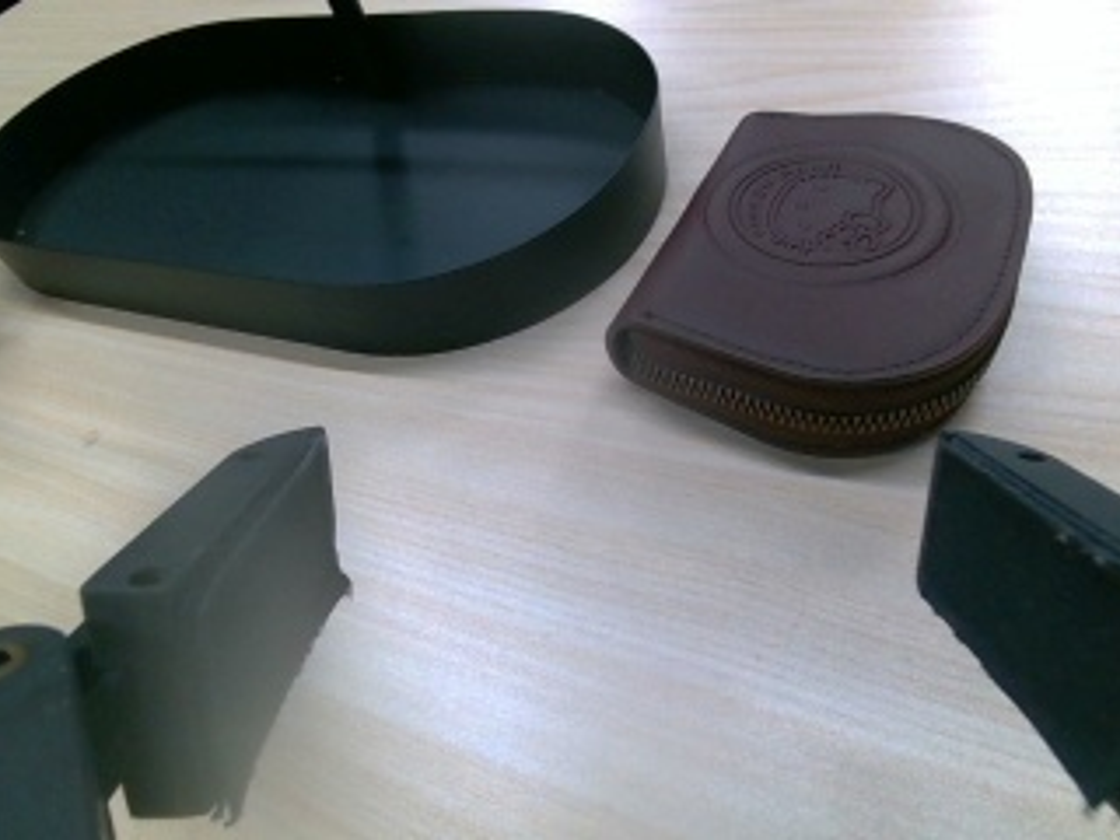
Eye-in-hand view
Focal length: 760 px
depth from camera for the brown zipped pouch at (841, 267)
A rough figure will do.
approximately 18 centimeters
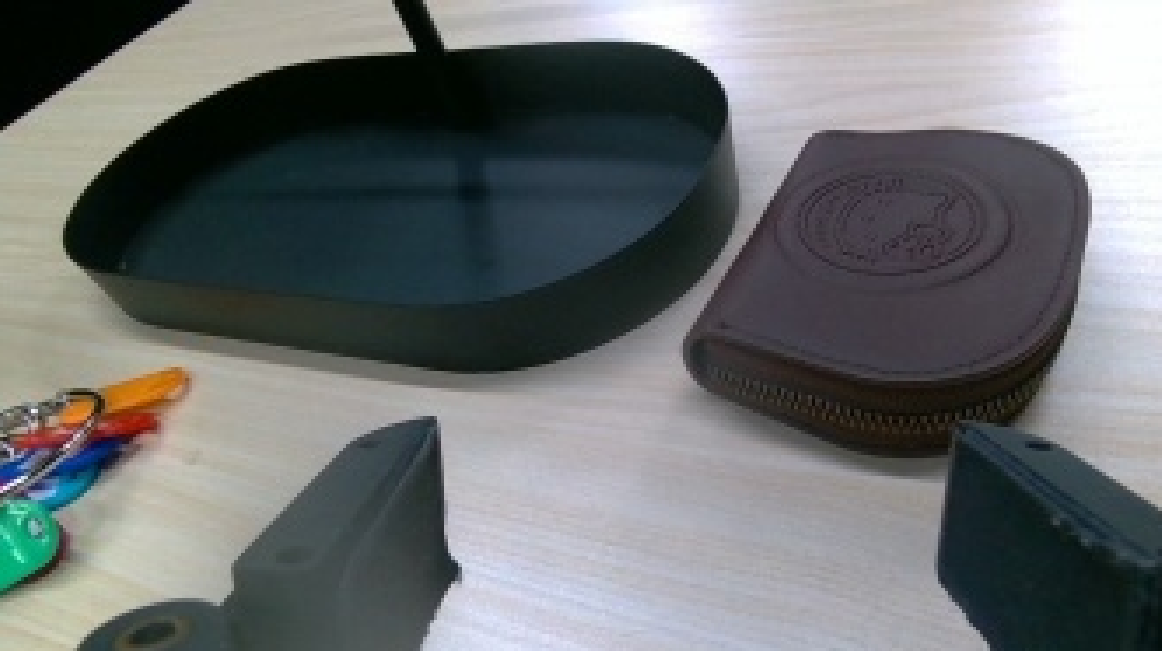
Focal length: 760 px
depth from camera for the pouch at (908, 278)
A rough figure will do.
approximately 19 centimeters
